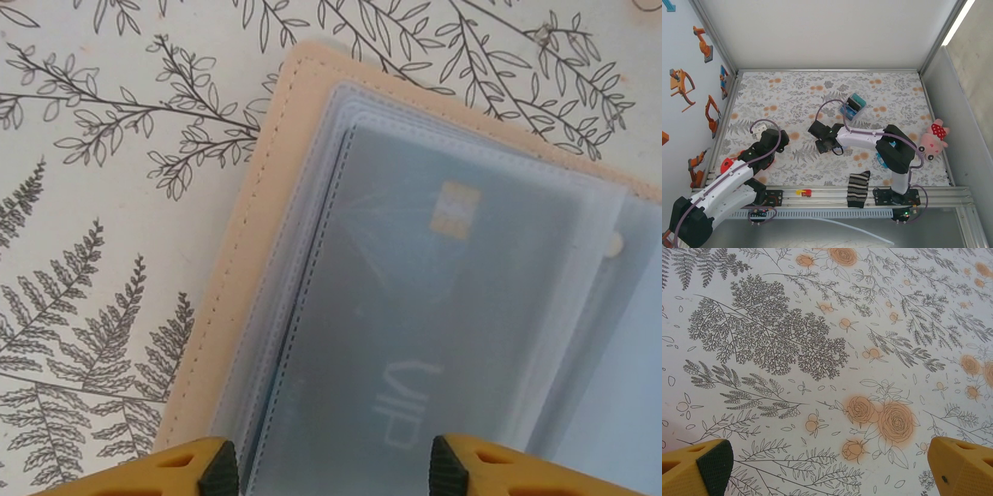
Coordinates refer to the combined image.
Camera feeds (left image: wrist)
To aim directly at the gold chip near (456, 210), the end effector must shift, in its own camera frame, up.
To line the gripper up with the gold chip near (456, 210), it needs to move 1 in to the right.
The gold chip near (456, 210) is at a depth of 4 in.
